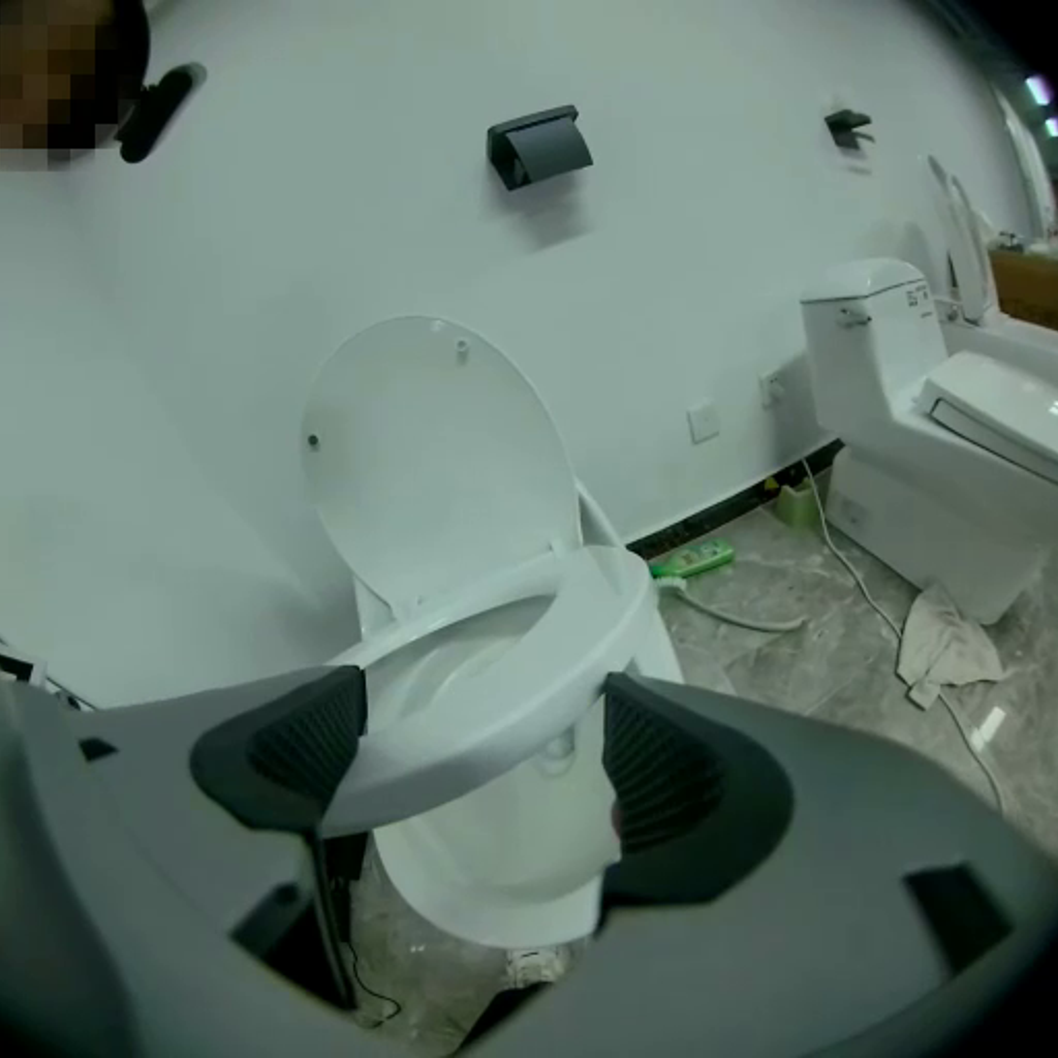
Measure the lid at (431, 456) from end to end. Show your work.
Physical size ≈ 38.1 cm
Opposite edges: (385, 323), (475, 579)
Size in pixels = √((475 − 385)² + (579 − 323)²) = 271 px
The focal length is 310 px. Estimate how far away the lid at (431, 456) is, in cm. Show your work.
Depth = focal length × physical size / size in pixels = 310 × 38.1 / 271 = 43.6 cm
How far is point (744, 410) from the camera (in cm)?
66.8
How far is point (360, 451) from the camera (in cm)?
41.8
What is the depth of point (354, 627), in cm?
103.9
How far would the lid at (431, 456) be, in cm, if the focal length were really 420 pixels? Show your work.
Depth = focal length × physical size / size in pixels = 420 × 38.1 / 271 = 59.0 cm
